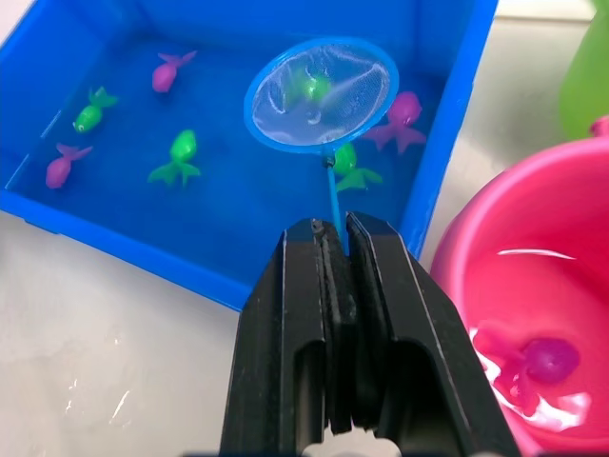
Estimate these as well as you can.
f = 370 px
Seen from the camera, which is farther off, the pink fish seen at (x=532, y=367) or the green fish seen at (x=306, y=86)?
The more distant is the green fish.
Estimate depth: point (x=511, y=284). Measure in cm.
The camera is 18.4cm from point (x=511, y=284).
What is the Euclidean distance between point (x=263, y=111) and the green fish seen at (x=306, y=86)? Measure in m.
Estimated: 0.027m.
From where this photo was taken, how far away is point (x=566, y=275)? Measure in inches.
Depth: 7.2in.
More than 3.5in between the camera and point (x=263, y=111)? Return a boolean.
true
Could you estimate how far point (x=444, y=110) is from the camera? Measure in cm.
17.1cm.
